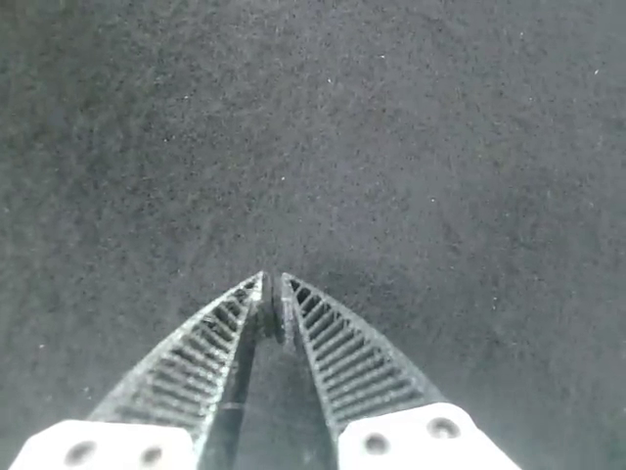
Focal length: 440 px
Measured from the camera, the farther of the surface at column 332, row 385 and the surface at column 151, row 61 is the surface at column 151, row 61.
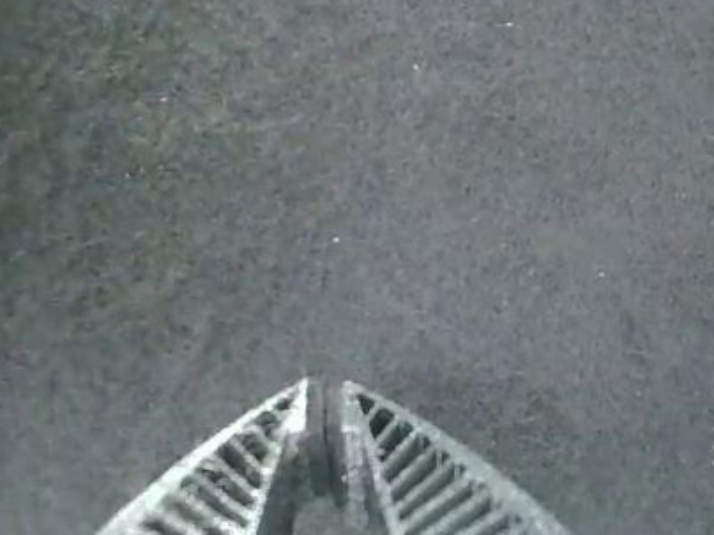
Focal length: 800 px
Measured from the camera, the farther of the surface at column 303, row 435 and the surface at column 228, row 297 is the surface at column 228, row 297.
